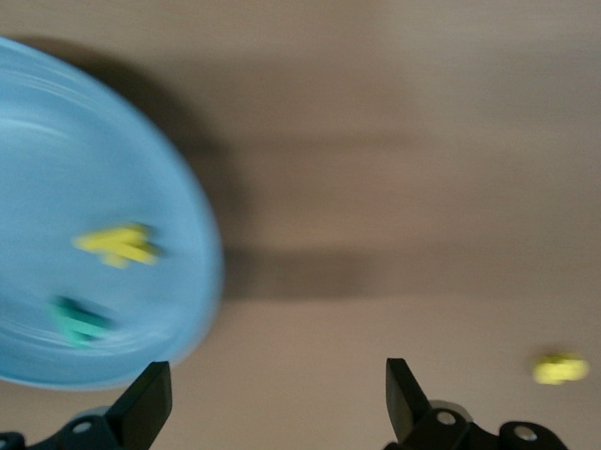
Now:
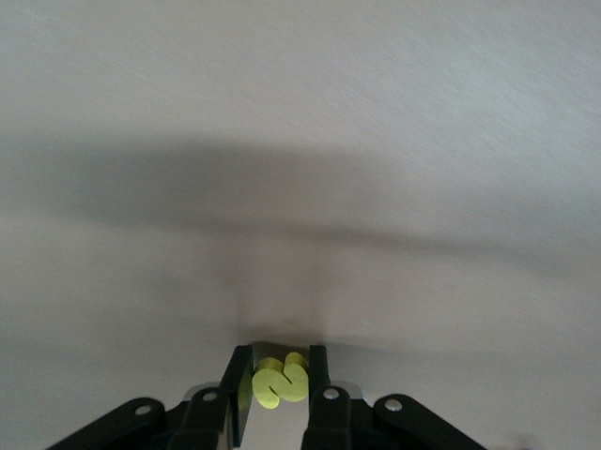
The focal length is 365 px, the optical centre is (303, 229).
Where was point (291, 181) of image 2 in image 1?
[565, 248]
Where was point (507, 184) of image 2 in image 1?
out of view
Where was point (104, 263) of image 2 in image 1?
[424, 313]
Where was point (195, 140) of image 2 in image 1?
[502, 233]
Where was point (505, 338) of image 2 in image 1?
out of view
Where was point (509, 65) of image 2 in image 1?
out of view
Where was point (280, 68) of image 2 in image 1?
[570, 182]
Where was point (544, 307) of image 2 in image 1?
out of view
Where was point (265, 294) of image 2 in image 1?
[533, 316]
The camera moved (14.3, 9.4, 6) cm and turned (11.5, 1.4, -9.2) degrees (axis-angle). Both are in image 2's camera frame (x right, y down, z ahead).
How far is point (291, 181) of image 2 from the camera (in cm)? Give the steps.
Match in image 1: (565, 248)
Lens distortion: small
Without the rotation = (565, 248) rotated by (-11.5, -1.4, 9.2) degrees = (550, 365)
Shift in x = 550 - 291 = 259 px
Pixels from centre = 550 - 303 = 247 px
Depth = (focal length * move right - pixels from centre * move ahead) / shift = (365 * 14.3 - 247 * 6) / 259 = (5219.5 - 1482) / 259 = 3737.5 / 259 = 14.4 cm
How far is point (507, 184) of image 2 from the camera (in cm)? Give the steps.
Match in image 1: out of view, so can't triangulate
Depth by eye: about 13.9 cm
